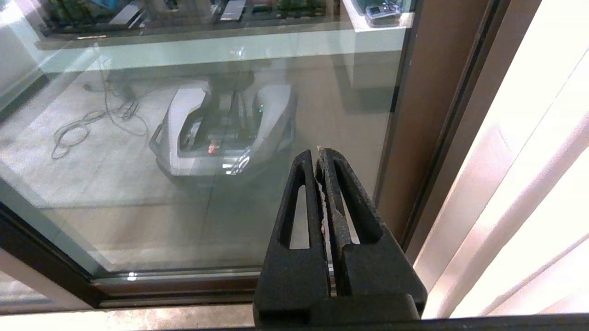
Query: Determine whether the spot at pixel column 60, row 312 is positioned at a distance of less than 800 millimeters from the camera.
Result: nope
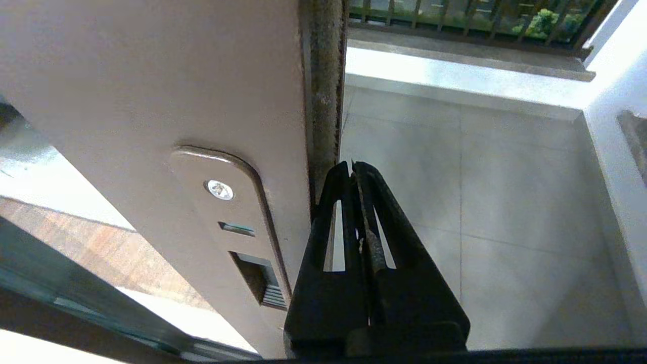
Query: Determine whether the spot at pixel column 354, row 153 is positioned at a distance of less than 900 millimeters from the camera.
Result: nope
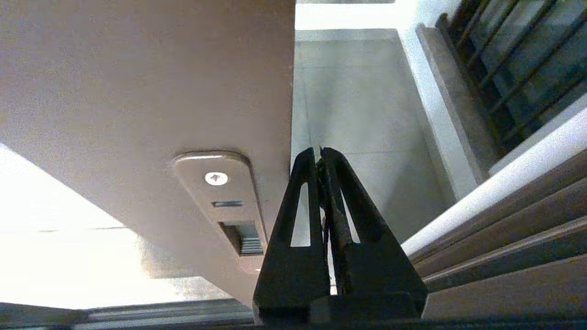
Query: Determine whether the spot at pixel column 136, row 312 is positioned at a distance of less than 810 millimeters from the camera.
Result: nope
